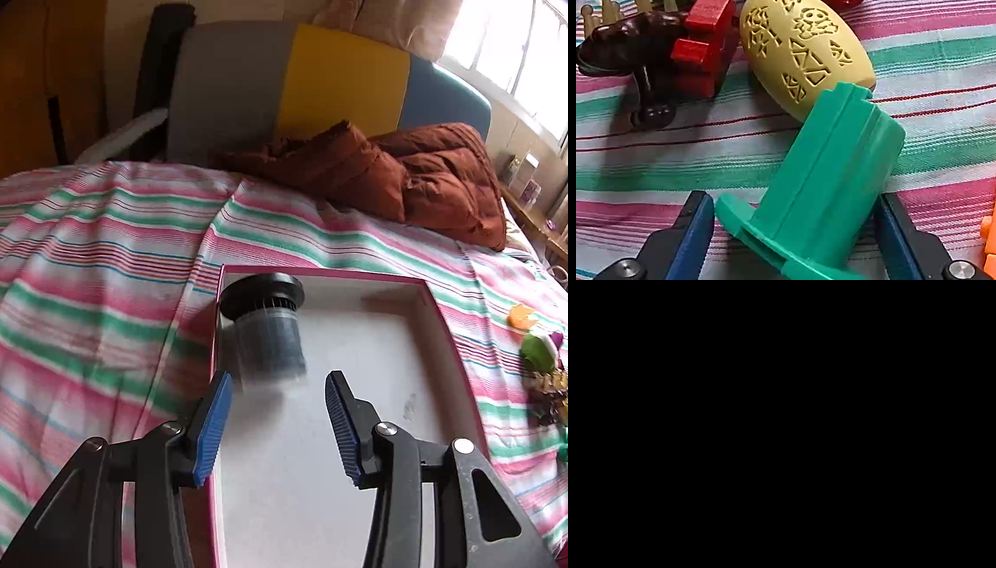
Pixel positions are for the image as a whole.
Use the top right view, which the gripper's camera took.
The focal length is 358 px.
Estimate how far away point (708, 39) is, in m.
0.15
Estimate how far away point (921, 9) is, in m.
0.16
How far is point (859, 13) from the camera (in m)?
0.17
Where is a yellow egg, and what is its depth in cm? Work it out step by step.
Position in the image: (805, 47)
Opposite edges: (750, 70), (847, 25)
Apparent span = √((847 - 750)² + (70 - 25)²) = 107 px
True span ≈ 4.3 cm
Depth = focal length · true span / apparent span = 358 · 4.3 / 107 = 14.4 cm
